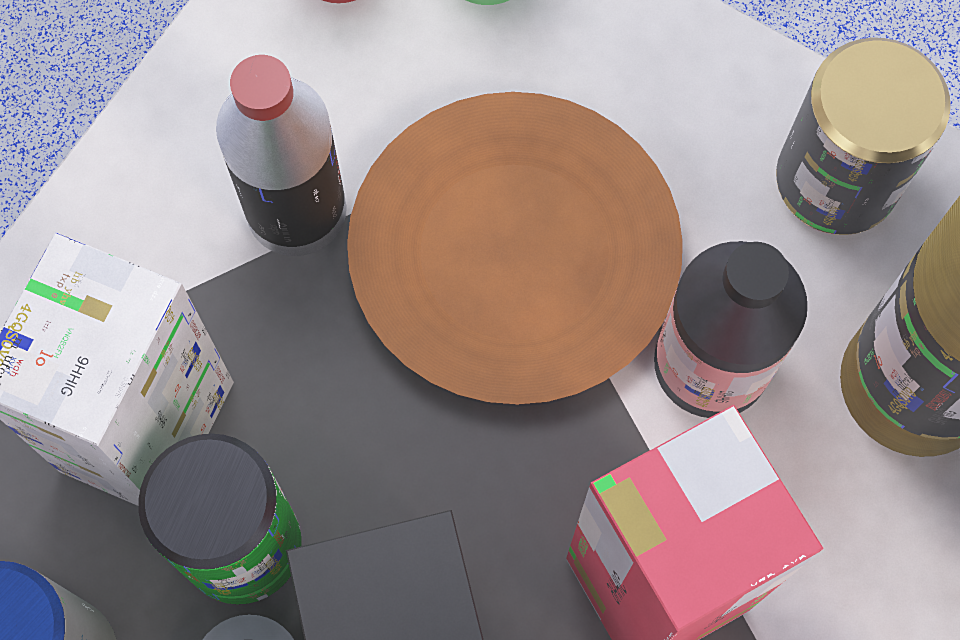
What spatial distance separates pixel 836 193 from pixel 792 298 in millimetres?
113

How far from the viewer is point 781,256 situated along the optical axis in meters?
0.744

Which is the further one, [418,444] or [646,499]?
[418,444]

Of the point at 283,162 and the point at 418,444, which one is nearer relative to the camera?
the point at 283,162

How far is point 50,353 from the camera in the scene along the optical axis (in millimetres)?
710

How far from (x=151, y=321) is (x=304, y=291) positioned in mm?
189

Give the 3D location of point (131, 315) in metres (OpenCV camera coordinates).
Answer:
(-0.162, -0.002, 0.716)

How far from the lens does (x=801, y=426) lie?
2.859 feet

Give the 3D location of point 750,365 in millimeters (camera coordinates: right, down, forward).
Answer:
(136, 23, 776)

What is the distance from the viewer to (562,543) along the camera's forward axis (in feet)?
2.786

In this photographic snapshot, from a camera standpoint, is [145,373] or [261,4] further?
[261,4]

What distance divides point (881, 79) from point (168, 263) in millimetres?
416

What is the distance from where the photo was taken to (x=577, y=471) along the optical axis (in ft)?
2.829

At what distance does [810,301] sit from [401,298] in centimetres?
23.8

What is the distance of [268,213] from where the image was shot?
0.844 meters

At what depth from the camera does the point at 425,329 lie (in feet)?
2.878

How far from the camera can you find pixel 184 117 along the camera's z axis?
932 millimetres
